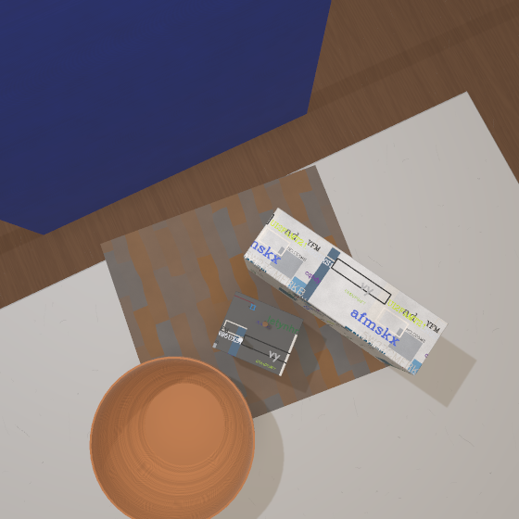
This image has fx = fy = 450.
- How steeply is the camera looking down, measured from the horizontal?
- approximately 83 degrees
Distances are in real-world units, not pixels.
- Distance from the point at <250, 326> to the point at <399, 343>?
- approximately 0.157m
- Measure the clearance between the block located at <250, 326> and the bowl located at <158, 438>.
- approximately 0.018m
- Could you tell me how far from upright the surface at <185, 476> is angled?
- approximately 45 degrees
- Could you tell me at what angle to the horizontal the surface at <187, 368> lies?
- approximately 55 degrees
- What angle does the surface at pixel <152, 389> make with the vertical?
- approximately 46 degrees
